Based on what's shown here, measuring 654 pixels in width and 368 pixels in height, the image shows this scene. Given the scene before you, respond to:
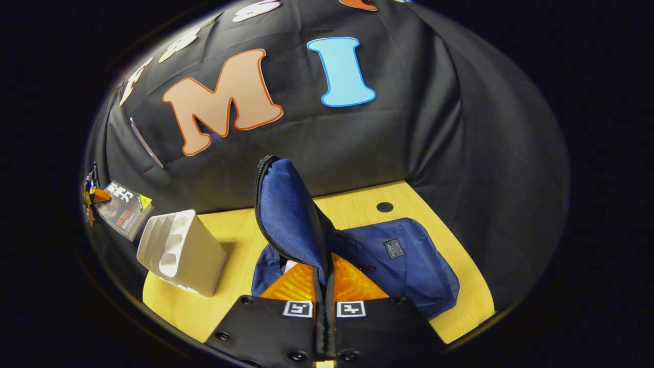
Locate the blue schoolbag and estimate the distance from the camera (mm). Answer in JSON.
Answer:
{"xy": [388, 261], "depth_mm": 284}

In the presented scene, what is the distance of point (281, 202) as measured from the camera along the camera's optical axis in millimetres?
111

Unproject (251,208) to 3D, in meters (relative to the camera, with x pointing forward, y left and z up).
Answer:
(0.658, 0.333, -0.100)

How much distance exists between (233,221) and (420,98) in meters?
0.883

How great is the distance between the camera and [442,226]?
1.209ft

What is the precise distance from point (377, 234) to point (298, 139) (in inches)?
14.66

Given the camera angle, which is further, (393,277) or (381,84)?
(381,84)

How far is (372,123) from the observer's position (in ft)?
1.474

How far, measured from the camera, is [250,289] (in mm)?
305

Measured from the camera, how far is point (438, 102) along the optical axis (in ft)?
1.249

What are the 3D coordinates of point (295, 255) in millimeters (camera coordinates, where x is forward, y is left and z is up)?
(106, 23, -54)

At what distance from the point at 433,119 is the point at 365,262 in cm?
54.4

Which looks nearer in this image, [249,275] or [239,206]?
[249,275]

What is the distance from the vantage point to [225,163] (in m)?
0.482

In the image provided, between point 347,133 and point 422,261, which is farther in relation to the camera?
point 347,133

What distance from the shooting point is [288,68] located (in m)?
0.313

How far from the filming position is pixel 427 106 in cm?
40.3

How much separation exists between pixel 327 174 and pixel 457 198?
22.11 inches
